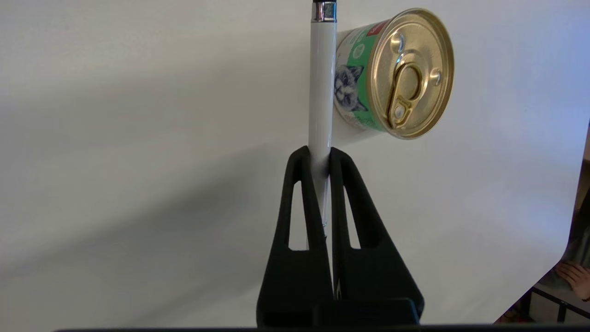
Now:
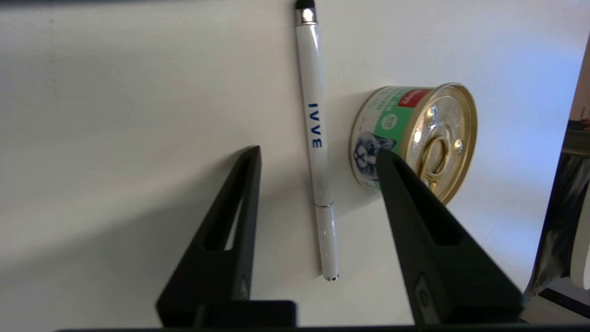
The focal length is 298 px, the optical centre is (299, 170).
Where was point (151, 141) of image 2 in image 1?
[147, 71]
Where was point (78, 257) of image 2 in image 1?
[97, 164]
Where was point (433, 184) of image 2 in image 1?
[409, 110]
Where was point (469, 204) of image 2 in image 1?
[476, 153]
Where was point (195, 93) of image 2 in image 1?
[180, 31]
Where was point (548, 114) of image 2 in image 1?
[569, 61]
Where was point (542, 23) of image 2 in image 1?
out of view
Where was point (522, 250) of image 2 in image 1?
[552, 210]
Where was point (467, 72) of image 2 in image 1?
[457, 15]
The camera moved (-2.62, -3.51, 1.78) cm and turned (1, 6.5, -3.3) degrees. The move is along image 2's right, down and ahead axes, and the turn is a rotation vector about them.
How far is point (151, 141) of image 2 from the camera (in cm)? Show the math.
In image 1: (147, 71)
Lens distortion: small
Corrected for the turn = (147, 71) rotated by (-1, -6.5, 3.3) degrees = (109, 60)
Parallax in y = 60 - 141 = -81 px
Pixels from centre = 60 - 170 = -110 px
Depth = (focal length * move down - pixels from centre * move ahead) / parallax = (298 * (-3.51) - (-110) * 1.78) / (-81) = (-1045.98 - (-195.8)) / (-81) = -850.18 / (-81) = 10.5 cm
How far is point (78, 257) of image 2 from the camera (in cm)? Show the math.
In image 1: (97, 164)
Lens distortion: small
Corrected for the turn = (97, 164) rotated by (-1, -6.5, 3.3) degrees = (44, 155)
Parallax in y = 155 - 257 = -102 px
Pixels from centre = 155 - 170 = -15 px
Depth = (focal length * move down - pixels from centre * move ahead) / parallax = (298 * (-3.51) - (-15) * 1.78) / (-102) = (-1045.98 - (-26.7)) / (-102) = -1019.28 / (-102) = 10.0 cm
